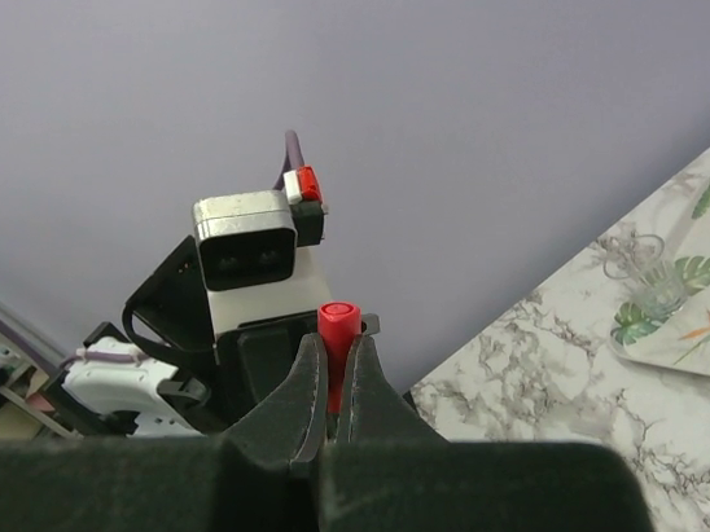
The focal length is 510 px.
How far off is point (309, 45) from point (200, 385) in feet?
1.49

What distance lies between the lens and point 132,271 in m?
0.70

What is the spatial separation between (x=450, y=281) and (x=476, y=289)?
43 mm

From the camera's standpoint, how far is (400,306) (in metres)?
0.76

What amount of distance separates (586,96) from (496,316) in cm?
33.6

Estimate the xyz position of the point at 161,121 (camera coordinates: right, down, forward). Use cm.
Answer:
(-24.1, -18.1, 64.2)

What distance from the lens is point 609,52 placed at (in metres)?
0.67

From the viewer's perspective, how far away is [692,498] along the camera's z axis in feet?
1.26

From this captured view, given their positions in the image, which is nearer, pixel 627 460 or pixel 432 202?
pixel 627 460

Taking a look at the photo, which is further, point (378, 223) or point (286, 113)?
point (378, 223)

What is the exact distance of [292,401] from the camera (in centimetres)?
9.3

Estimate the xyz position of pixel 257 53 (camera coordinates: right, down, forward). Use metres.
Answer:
(-0.119, -0.259, 0.629)

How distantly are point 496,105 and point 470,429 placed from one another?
1.384 ft

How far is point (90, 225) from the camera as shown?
674 mm

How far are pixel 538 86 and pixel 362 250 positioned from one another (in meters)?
0.32

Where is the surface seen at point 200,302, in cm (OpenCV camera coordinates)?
(-8.8, 2.1, 29.1)

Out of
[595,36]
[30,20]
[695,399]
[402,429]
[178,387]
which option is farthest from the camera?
[595,36]

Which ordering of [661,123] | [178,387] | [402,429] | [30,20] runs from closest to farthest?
[402,429]
[178,387]
[30,20]
[661,123]

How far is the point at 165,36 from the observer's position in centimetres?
61.2

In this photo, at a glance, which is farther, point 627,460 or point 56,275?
point 56,275

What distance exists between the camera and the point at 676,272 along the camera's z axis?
1.781 ft

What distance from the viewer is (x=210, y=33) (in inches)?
24.26

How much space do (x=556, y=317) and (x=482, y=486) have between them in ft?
2.20
